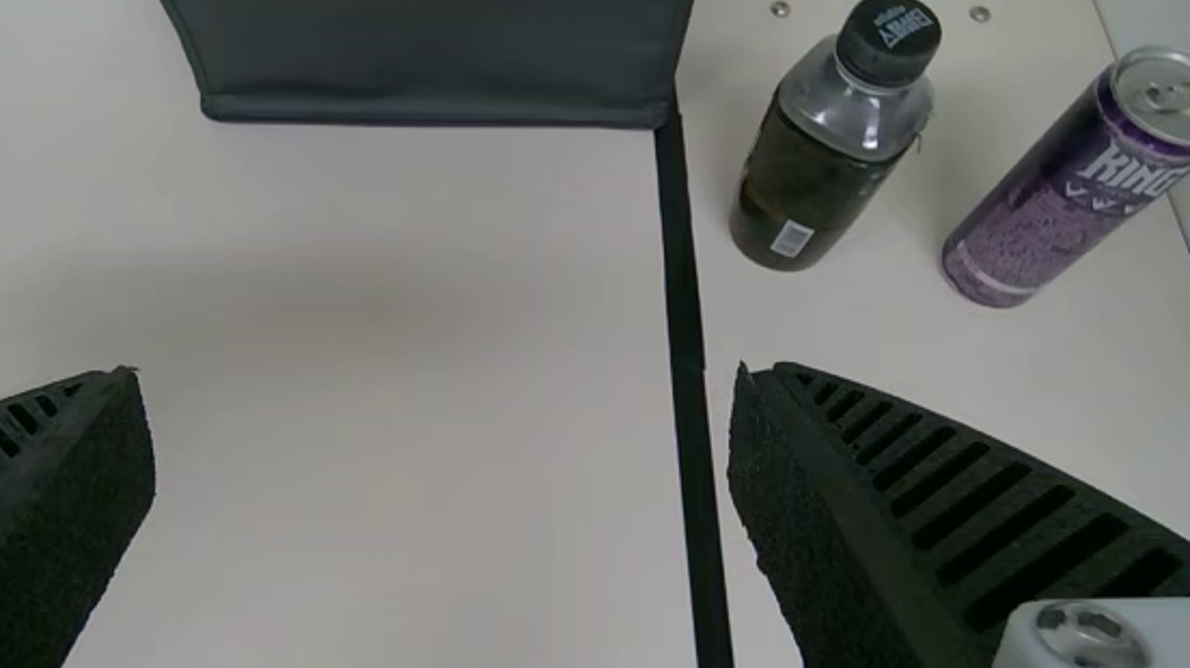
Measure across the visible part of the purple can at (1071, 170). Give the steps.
Physical span ≈ 5.7 cm
Edge pixels: (1039, 138), (1124, 223)
Span in pixels = √((1124 - 1039)² + (223 - 138)²) = 120 px
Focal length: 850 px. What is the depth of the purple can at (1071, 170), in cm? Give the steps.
Distance = focal length × physical span / span in pixels = 850 × 5.7 / 120 = 40.4 cm
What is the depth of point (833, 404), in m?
0.102
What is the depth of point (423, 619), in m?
0.414
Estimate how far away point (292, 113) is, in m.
0.531
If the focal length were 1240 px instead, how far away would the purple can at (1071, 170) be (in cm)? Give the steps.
Distance = focal length × physical span / span in pixels = 1240 × 5.7 / 120 = 58.9 cm
